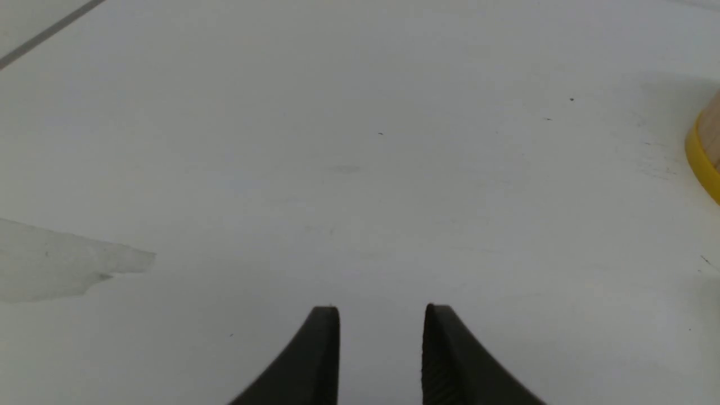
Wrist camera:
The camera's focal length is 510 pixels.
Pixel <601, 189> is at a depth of 35.3cm.
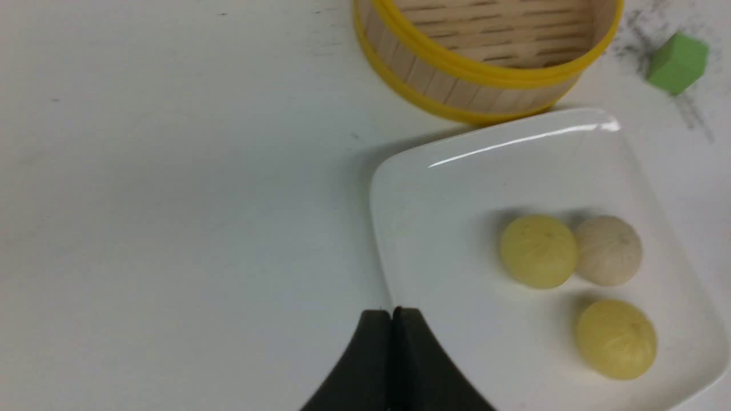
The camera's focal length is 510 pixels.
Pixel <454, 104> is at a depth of 42.1cm.
